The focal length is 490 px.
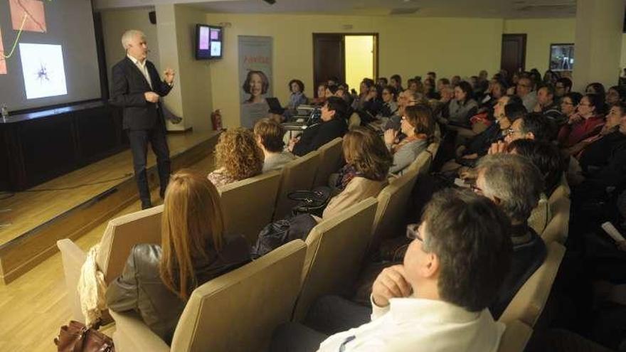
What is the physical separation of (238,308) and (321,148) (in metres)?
2.50

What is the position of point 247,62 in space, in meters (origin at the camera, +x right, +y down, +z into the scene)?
(-1.32, -2.30, 10.02)

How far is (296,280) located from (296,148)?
336 centimetres

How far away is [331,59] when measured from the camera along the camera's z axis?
1090 cm

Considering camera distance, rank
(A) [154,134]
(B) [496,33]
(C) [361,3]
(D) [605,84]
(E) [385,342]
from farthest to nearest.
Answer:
(B) [496,33], (C) [361,3], (D) [605,84], (A) [154,134], (E) [385,342]

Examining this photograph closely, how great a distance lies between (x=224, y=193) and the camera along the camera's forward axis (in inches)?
100

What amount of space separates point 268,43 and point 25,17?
5.29 m

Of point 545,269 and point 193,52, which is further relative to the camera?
point 193,52

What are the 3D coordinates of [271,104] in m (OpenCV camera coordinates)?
(-0.68, -1.17, 8.03)

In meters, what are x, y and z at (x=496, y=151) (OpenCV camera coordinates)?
(1.27, -0.17, 3.40)

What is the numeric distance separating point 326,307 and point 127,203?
4.03 metres

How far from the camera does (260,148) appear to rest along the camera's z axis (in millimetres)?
3137

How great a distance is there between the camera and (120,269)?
2.29 m

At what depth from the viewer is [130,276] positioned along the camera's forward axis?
1.67 metres

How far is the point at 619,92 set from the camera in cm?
579

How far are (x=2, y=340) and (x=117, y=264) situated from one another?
1.06m

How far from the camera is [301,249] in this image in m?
1.66

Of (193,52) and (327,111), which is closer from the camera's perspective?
(327,111)

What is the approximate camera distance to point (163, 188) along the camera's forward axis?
5062 mm

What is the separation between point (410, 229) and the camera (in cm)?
121

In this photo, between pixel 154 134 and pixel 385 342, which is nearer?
pixel 385 342

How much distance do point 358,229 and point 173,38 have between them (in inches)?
275

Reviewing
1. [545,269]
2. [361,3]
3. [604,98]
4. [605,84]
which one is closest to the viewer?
[545,269]
